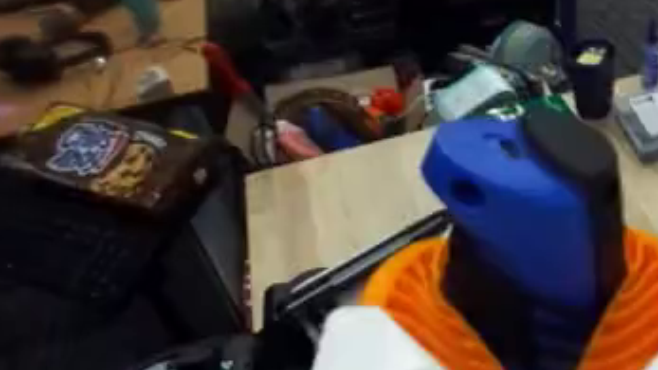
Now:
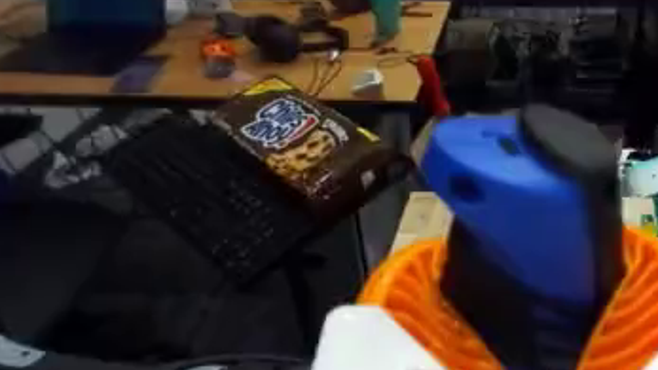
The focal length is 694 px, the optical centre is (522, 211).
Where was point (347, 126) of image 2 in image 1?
[159, 132]
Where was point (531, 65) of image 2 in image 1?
[303, 16]
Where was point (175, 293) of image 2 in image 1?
[2, 355]
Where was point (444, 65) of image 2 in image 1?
[213, 39]
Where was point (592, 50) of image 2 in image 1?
out of view
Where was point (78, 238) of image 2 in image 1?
out of view
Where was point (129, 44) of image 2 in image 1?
out of view
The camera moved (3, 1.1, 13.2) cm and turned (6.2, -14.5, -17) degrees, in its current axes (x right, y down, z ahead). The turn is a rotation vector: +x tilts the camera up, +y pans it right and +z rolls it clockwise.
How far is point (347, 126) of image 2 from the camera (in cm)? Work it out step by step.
Match in image 1: (159, 132)
Lens distortion: small
Corrected for the turn = (159, 132) rotated by (-6.2, 14.5, 17) degrees = (385, 142)
Shift in x = 385 - 347 = 38 px
Pixels from centre = 385 - 522 = -137 px
Depth = (focal length * move right - pixels from centre * move ahead) / shift = (694 * 3 - (-137) * 13.2) / 38 = (2082 - (-1808.4)) / 38 = 3890.4 / 38 = 102.4 cm
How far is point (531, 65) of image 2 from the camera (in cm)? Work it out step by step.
Match in image 1: (303, 16)
Lens distortion: small
Corrected for the turn = (303, 16) rotated by (-6.2, 14.5, 17) degrees = (537, 73)
Shift in y = 73 - 65 = 8 px, too small to triangulate
Estimated depth: about 317.0 cm
